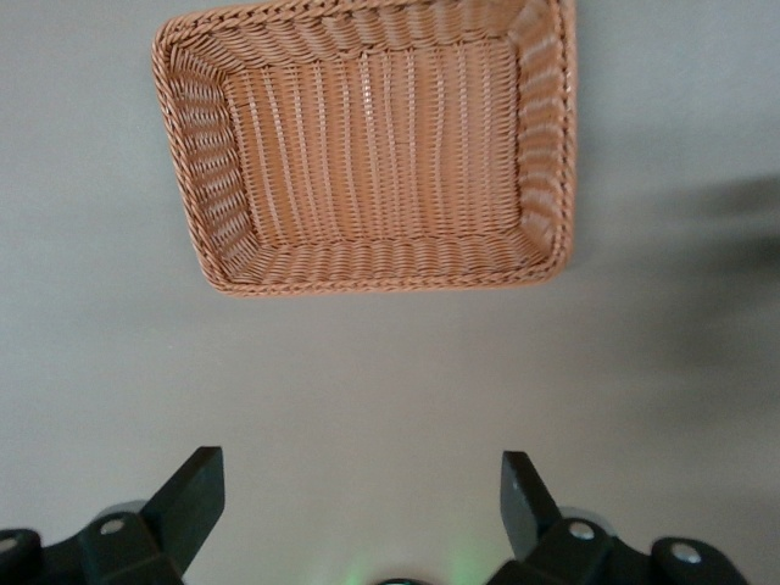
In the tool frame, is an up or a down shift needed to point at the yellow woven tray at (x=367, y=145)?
Up.

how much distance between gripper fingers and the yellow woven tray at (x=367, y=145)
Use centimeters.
Approximately 35.8 cm.

